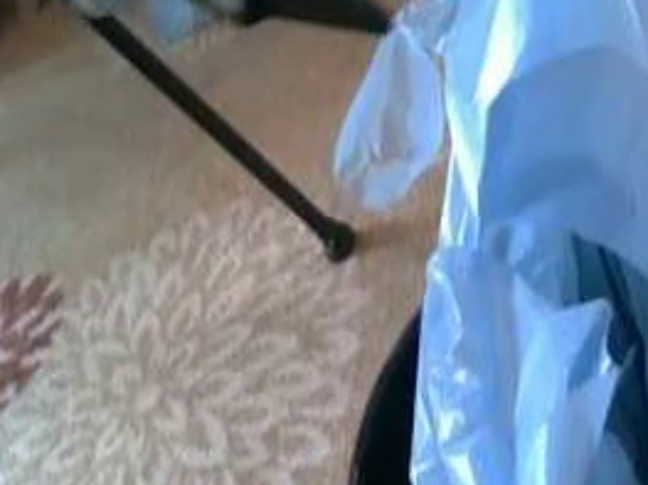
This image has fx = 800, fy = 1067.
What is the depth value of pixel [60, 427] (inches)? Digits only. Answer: 32.5
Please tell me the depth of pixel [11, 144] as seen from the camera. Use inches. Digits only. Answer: 51.5
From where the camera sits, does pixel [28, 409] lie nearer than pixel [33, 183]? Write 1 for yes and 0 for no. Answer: 1
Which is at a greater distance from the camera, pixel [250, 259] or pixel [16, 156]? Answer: pixel [16, 156]
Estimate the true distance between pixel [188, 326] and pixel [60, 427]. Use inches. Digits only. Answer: 5.5
